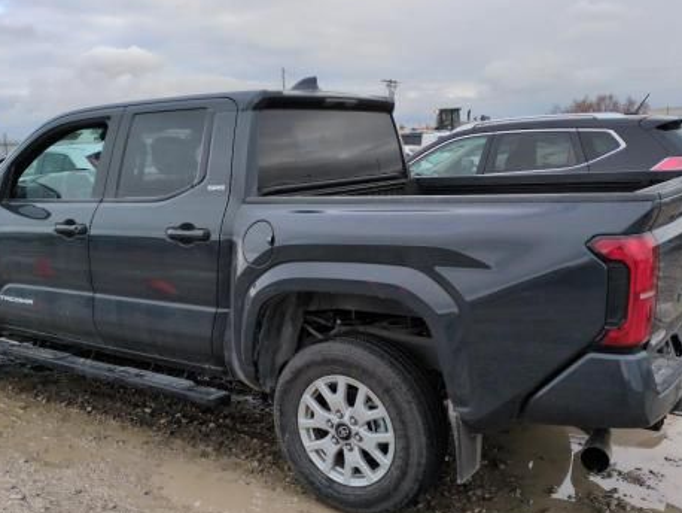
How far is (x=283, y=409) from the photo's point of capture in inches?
138

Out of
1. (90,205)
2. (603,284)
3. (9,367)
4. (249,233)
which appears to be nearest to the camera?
(603,284)

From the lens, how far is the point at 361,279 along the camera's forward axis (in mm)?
3122

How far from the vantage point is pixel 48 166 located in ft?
15.2

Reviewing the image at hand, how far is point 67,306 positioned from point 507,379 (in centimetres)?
270

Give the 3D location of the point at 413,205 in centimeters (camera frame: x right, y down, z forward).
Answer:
(29, -21, 306)

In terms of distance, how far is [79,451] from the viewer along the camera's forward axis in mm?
4099

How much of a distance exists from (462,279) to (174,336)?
5.49 feet

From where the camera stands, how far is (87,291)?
13.9ft

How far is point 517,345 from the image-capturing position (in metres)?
2.84

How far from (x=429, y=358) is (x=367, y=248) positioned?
59 cm

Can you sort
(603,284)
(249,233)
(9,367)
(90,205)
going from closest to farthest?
(603,284) < (249,233) < (90,205) < (9,367)

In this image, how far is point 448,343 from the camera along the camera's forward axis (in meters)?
2.95

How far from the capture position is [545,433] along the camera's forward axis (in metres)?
4.30

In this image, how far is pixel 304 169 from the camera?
3.97m

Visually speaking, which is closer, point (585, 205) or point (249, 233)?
point (585, 205)

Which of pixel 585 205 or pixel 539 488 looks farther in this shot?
pixel 539 488

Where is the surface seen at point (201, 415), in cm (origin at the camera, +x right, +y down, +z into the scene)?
(-88, 100, 461)

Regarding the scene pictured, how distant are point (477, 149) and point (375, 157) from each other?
150 inches

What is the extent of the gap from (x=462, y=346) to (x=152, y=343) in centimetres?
183

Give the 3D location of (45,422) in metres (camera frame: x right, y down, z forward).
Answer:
(-1.86, 1.04, 4.53)

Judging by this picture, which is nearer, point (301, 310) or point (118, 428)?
point (301, 310)

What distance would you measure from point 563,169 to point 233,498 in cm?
527
